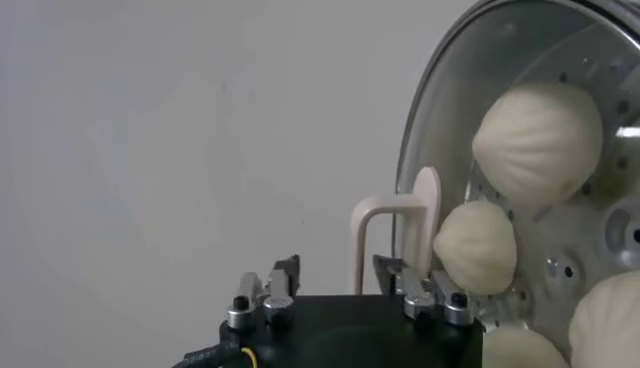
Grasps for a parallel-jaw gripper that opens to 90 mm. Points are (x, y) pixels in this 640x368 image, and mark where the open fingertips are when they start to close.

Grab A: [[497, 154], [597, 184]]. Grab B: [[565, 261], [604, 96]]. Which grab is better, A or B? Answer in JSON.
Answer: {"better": "A", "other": "slips"}

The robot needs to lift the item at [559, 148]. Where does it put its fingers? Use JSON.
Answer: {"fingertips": [[521, 213], [554, 68]]}

